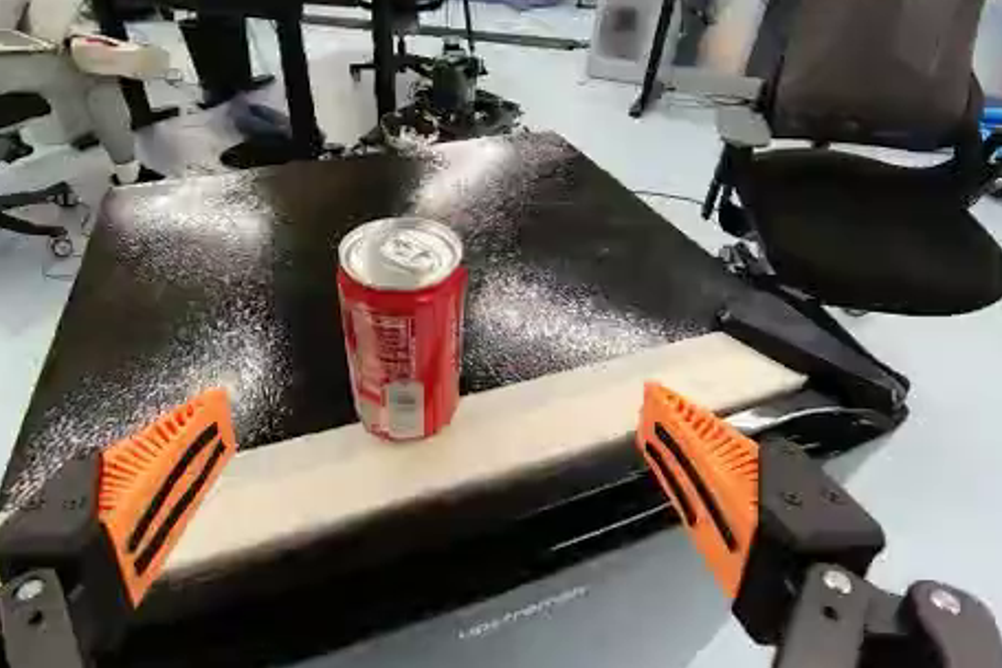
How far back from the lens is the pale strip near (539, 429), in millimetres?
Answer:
274 mm
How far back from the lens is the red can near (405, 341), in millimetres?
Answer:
223 mm
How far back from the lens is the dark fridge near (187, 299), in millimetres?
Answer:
353 mm
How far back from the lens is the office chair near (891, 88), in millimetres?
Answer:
1154 mm
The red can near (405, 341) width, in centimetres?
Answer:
5.3 cm
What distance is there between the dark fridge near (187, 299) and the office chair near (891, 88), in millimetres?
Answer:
1497 mm
